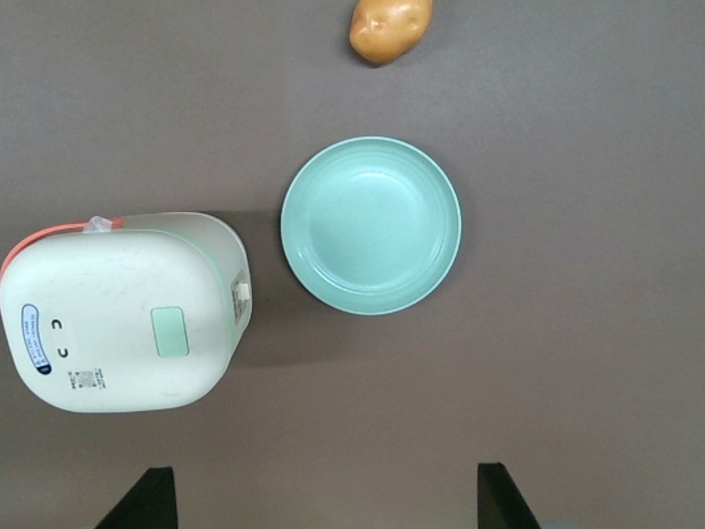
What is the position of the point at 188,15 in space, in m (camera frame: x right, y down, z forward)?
(-0.170, -0.259, 0.541)

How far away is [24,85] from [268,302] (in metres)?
0.35

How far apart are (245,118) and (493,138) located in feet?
0.89

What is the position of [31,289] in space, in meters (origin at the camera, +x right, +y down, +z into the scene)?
(-0.263, 0.021, 0.420)

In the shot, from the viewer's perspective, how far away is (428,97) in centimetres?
55.6

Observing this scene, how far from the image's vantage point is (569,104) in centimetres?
55.4

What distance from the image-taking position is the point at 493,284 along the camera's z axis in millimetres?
604

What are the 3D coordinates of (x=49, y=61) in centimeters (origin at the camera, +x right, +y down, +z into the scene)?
(-32.2, -21.6, 55.4)

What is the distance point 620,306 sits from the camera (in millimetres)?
608

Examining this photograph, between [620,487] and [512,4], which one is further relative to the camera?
[620,487]

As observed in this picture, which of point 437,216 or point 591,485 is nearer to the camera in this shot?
point 437,216

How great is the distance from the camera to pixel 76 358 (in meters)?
0.43

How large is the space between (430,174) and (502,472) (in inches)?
18.17

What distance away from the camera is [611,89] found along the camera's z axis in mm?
550

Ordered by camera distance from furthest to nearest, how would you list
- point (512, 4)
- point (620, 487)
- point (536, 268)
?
point (620, 487) > point (536, 268) > point (512, 4)

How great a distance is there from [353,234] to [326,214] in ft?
0.12

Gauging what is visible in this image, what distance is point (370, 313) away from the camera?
23.21 inches

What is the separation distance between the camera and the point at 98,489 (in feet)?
2.24

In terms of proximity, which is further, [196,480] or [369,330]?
[196,480]

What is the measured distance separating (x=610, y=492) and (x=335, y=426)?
38.7 cm

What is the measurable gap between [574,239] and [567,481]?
334mm

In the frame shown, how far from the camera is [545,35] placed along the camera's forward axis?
1.768 feet

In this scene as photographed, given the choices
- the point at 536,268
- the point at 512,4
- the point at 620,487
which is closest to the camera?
the point at 512,4
